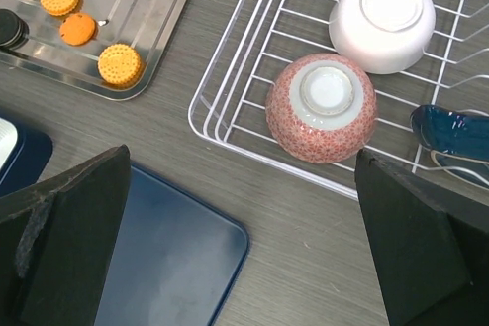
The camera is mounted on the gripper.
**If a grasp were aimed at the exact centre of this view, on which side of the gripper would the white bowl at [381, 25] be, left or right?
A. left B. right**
B

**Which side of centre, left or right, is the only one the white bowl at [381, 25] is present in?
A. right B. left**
A

